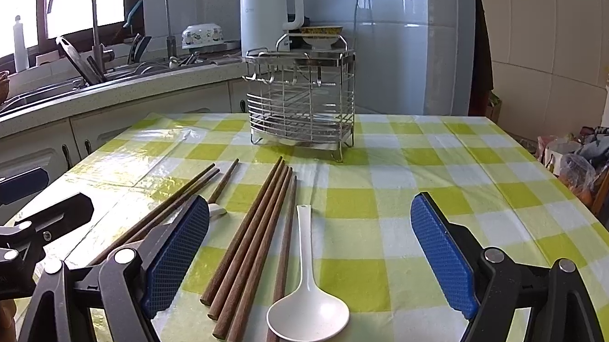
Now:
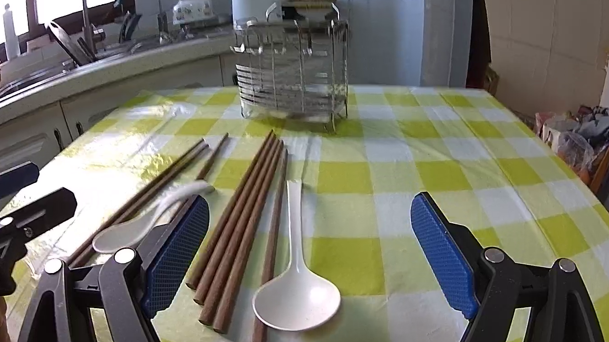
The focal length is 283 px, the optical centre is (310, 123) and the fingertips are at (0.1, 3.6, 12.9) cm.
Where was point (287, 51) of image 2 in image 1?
[297, 81]
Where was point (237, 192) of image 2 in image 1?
[249, 216]
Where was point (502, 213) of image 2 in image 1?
[502, 235]
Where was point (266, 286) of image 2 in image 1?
[278, 303]
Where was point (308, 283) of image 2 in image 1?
[318, 300]
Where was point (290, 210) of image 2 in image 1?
[300, 233]
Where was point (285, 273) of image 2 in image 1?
[296, 291]
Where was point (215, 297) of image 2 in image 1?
[229, 313]
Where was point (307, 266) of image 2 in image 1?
[317, 285]
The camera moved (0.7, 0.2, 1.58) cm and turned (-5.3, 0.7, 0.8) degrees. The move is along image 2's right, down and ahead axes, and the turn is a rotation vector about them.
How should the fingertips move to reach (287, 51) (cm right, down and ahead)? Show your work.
Same point in image 1: (297, 81)
Lens distortion: small
With the camera's turn undone = (297, 81) rotated by (5.3, -0.7, -0.8) degrees = (292, 54)
Parallax in x = 292 - 287 = 5 px, too small to triangulate
Estimated depth ≈ 35.1 cm
Right of the camera ≈ -2.9 cm
Down from the camera ≈ -9.2 cm
From the fingertips = (right, down, depth) - fingertips = (-2.9, -9.2, 35.1) - (0.1, 3.6, 12.9) = (-3.0, -12.8, 22.2) cm
If I closed now, would that point be between the fingertips? no
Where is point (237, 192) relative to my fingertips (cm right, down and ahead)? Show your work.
Same point in image 1: (249, 216)
Lens distortion: small
With the camera's turn undone = (249, 216) rotated by (5.3, -0.7, -0.8) degrees = (248, 189)
Parallax in x = 248 - 237 = 11 px
Pixels from centre = 248 - 310 = -62 px
Depth = (focal length × move right - pixels from centre × move ahead) / parallax = (283 × 0.7 - (-62) × 1.58) / 11 = (198.1 - (-97.96)) / 11 = 296.06 / 11 = 26.9 cm
Right of the camera ≈ -7.2 cm
Down from the camera ≈ 6.9 cm
From the fingertips = (right, down, depth) - fingertips = (-7.2, 6.9, 26.9) - (0.1, 3.6, 12.9) = (-7.3, 3.3, 14.0) cm
If I closed now, would that point be between the fingertips? no
